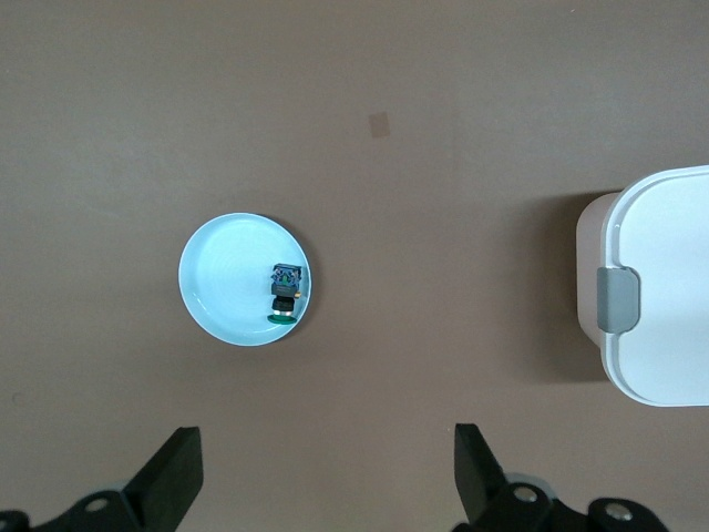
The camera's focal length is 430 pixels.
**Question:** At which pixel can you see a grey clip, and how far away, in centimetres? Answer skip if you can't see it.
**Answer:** (x=618, y=299), 41.6 centimeters

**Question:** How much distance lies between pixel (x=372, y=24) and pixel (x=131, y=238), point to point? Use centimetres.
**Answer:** 43.8 centimeters.

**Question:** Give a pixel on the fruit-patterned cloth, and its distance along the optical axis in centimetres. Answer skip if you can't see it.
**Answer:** skip

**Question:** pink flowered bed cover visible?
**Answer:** No.

